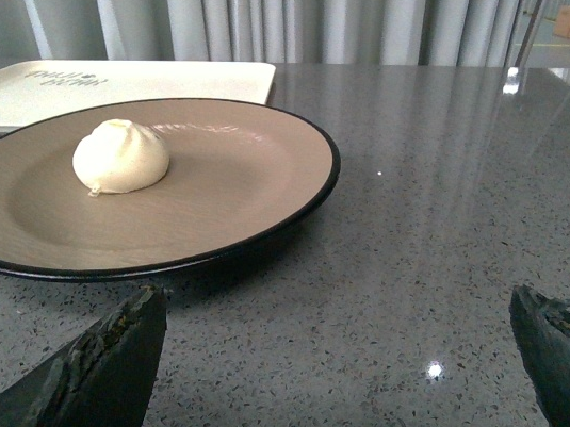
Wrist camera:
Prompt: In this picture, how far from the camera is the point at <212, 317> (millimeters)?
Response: 210 mm

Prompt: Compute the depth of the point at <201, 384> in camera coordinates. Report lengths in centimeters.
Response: 17.9 cm

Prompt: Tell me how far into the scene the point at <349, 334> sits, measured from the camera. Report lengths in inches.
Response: 7.9 in

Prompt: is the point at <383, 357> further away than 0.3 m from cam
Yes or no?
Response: no

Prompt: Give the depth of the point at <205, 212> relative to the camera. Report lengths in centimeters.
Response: 26.1 cm

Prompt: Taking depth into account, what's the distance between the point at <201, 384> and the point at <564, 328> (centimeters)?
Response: 14.1 cm

